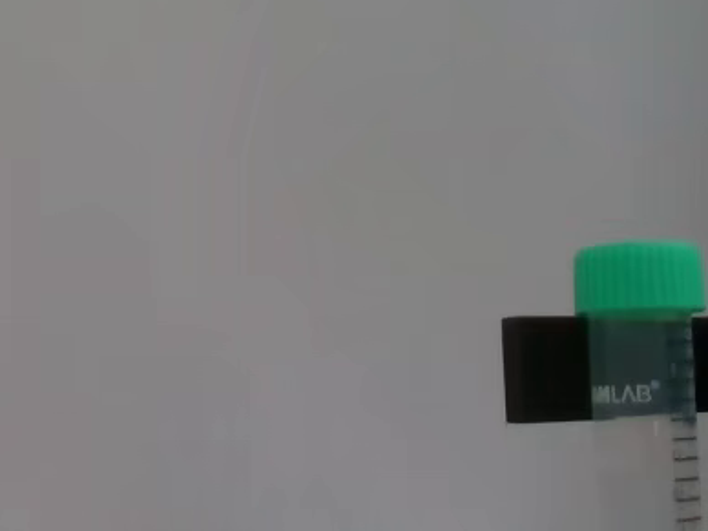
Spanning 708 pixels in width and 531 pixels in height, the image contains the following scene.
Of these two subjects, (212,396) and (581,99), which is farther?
(581,99)

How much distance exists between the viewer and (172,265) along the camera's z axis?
0.42m

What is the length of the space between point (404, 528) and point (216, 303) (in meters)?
0.17

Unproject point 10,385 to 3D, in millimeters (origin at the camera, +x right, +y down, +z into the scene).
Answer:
(-113, 40, 372)

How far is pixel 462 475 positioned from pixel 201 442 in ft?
0.61

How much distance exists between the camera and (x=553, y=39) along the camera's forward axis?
0.62 meters

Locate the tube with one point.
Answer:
[645, 522]

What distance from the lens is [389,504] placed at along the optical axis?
0.53 meters

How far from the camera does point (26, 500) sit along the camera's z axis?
0.38 meters

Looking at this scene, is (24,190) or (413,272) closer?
(24,190)

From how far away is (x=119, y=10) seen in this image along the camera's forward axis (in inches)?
15.62

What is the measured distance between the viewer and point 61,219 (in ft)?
1.26

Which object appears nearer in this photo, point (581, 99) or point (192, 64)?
point (192, 64)

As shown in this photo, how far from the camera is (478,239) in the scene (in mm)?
575

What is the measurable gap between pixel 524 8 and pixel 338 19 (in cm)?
14.9

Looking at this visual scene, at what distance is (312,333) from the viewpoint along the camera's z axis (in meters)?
0.48

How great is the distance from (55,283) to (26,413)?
4.4cm

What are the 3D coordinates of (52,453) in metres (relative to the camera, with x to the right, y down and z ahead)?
(-0.103, 0.064, 0.385)
